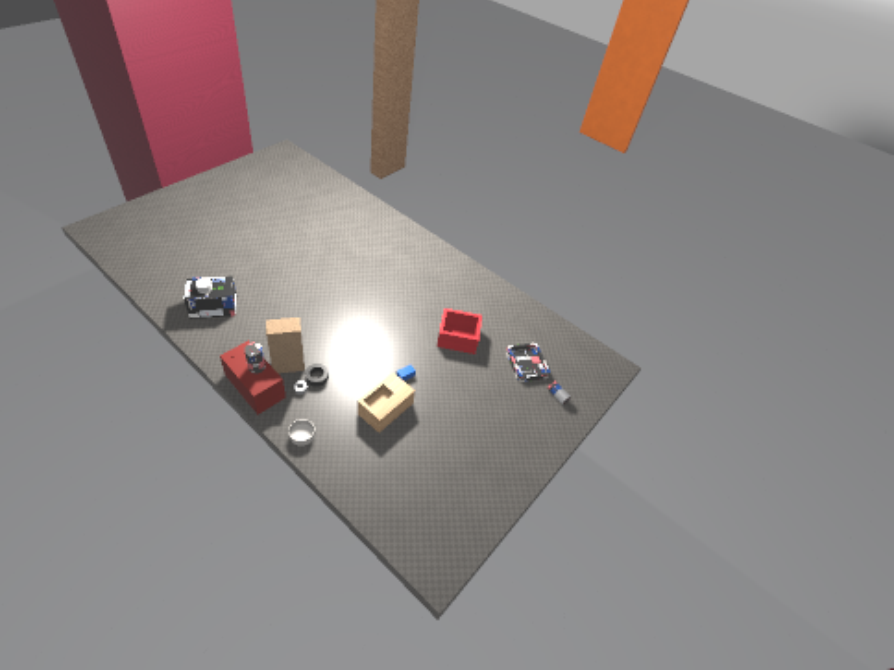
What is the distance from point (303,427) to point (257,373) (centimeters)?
14.7 centimetres.
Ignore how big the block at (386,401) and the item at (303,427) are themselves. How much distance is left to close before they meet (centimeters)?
9.7 centimetres.
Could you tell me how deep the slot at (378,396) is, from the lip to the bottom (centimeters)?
1.8 centimetres.
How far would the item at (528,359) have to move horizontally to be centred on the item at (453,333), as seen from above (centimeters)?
17.8 centimetres.
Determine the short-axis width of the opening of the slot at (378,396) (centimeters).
3.3 centimetres.
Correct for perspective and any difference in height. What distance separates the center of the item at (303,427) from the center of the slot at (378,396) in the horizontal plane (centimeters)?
16.7 centimetres.
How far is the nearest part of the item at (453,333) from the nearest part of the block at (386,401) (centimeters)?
16.0 centimetres.
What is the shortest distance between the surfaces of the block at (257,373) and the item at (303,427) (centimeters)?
7.3 centimetres.
